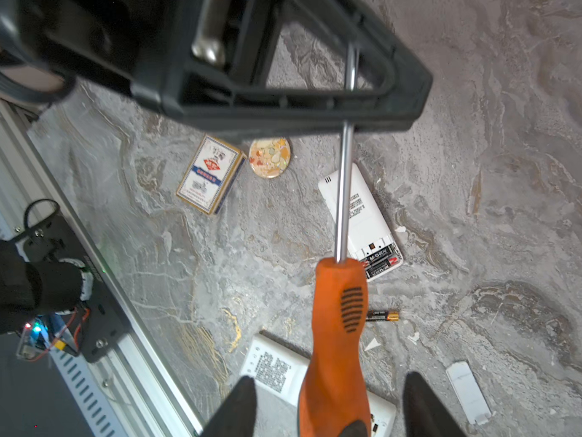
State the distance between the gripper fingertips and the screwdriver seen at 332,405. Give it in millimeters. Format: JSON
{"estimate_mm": 16}
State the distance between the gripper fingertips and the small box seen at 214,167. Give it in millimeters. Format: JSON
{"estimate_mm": 330}
